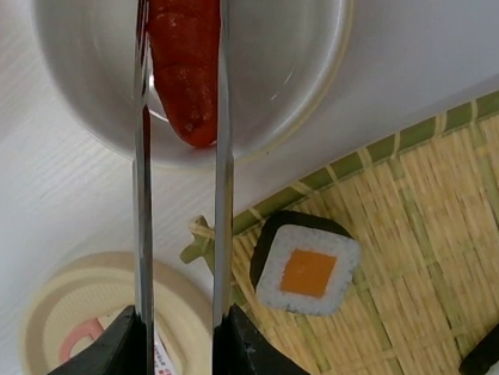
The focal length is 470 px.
(1) How far forward along the approach axis does the sausage at (185, 44) sit relative to the gripper's fingertips?
A) 32mm B) 249mm C) 126mm D) 64mm
Solution: D) 64mm
(2) How far forward along the approach axis does the orange bowl at (314, 68) sit relative to the gripper's fingertips?
A) 285mm B) 162mm C) 53mm D) 92mm
Solution: D) 92mm
(3) teleop check: sideways distance from claw to the orange bowl at (314, 68)?
A) 51mm to the left B) 51mm to the right
Solution: B) 51mm to the right
(4) What's the horizontal offset of the sausage at (185, 44) from the tool tip in this view? Answer in mm.
Solution: 1mm to the right
